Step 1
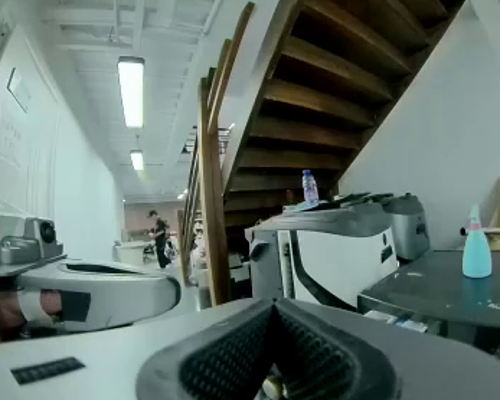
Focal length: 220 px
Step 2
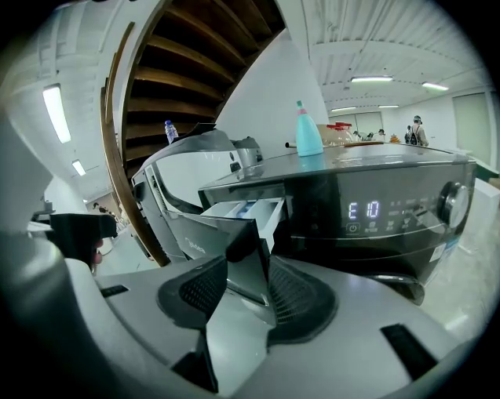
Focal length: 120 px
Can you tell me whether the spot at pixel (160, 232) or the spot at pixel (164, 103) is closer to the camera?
the spot at pixel (160, 232)
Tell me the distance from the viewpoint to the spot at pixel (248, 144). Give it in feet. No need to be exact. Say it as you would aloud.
four feet
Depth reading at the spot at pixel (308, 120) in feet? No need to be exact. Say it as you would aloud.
one foot
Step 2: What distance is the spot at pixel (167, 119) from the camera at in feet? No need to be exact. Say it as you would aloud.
three feet
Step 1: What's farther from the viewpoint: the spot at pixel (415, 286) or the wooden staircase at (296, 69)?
the wooden staircase at (296, 69)
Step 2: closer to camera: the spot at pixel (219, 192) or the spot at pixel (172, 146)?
the spot at pixel (219, 192)
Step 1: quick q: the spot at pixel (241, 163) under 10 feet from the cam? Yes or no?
yes
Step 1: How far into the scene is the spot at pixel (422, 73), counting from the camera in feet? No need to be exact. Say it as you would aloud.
four feet
